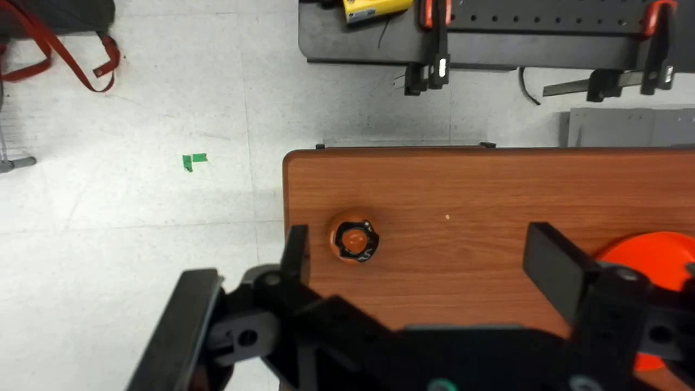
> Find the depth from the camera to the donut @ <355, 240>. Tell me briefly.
Measured from the camera, the donut @ <355, 240> is 44.9 cm away.
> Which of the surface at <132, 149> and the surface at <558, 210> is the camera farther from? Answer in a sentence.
Of the surface at <132, 149> and the surface at <558, 210>, the one sitting further away is the surface at <132, 149>.
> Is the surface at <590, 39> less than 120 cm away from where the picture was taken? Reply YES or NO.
YES
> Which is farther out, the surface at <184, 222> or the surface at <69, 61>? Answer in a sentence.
Between the surface at <184, 222> and the surface at <69, 61>, the more distant from the lens is the surface at <184, 222>.
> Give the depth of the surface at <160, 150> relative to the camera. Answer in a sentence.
The picture puts the surface at <160, 150> at a depth of 118.0 cm.
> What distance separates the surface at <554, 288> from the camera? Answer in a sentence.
In this image, the depth of the surface at <554, 288> is roughly 14.0 cm.
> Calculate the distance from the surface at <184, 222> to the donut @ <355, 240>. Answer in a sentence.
Going straight from the surface at <184, 222> to the donut @ <355, 240> covers 93.6 cm.
